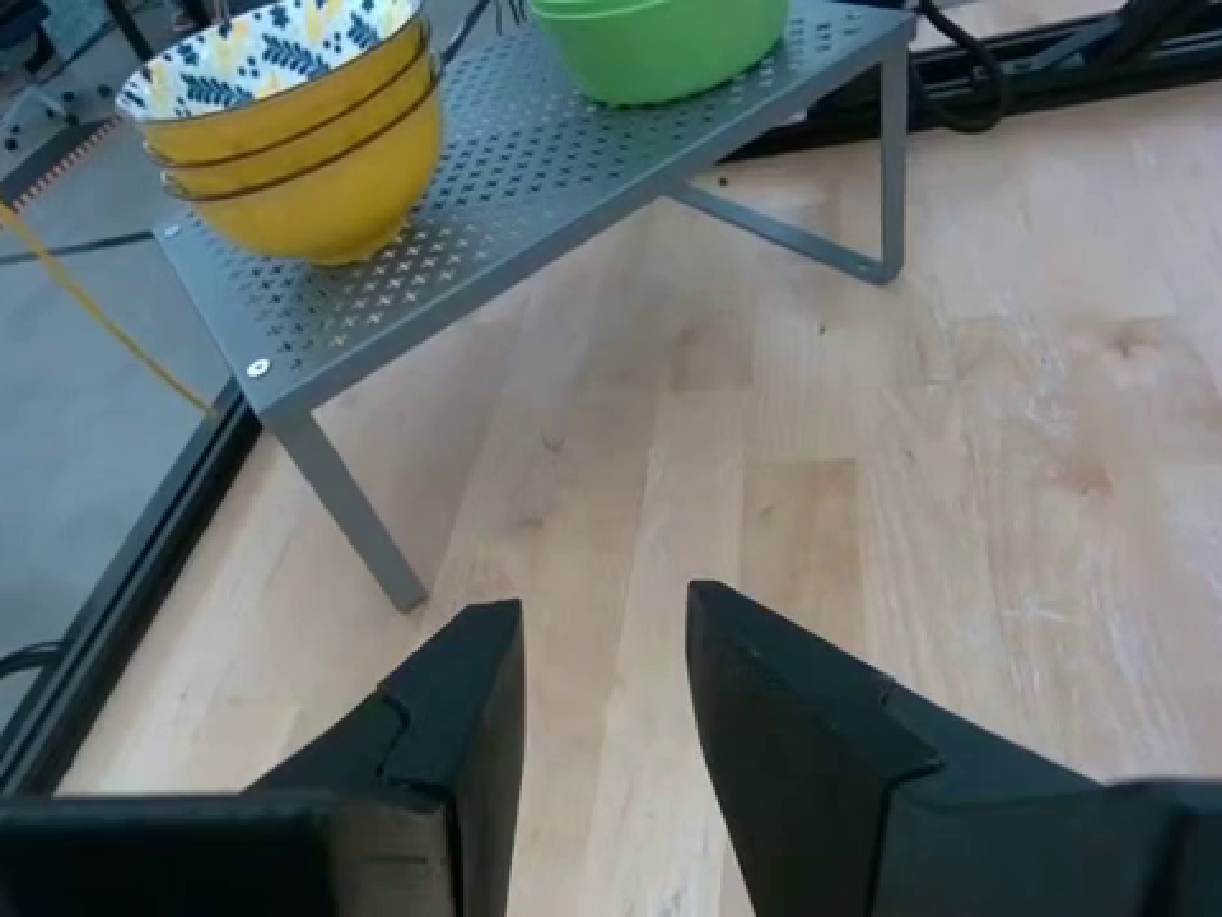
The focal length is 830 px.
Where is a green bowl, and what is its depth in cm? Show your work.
Pixel: (645, 52)
Opposite edges: (558, 52), (765, 52)
Size in pixels = 765 − 558 = 207 px
True size ≈ 8.5 cm
Distance from the camera = focal length × true size ÷ size in pixels = 830 × 8.5 ÷ 207 = 34.1 cm
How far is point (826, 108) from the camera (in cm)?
52.5
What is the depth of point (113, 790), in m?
0.37
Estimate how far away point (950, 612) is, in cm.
30.1
